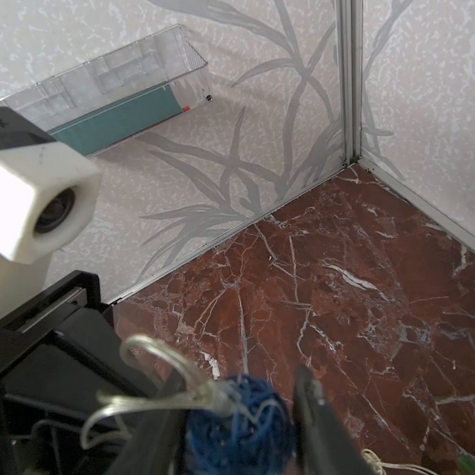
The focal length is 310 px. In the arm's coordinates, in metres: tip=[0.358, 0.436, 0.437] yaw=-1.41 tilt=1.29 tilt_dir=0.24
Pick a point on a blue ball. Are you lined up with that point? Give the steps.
Blue ball: pixel (239, 420)
Spot straight below the gripper: (239, 377)
Offset right in the image ≈ 0.003 m
Offset up in the image ≈ -0.013 m
Image right, in the arm's axes = (cos(yaw), sin(yaw)) = (cos(-1.41), sin(-1.41)) = (0.160, -0.987)
Image up, in the arm's axes = (-sin(yaw), cos(yaw)) = (0.987, 0.160)
Move = offset right * image right + offset up * image up = 0.003 * (0.160, -0.987) + (-0.013) * (0.987, 0.160) = (-0.012, -0.005) m
Target = tip + move = (0.358, 0.436) + (-0.012, -0.005) = (0.346, 0.431) m
Length of the move = sqrt((-0.012)^2 + (-0.005)^2) = 0.013 m
Lined up (within 0.02 m)? 0.013 < 0.02, so yes
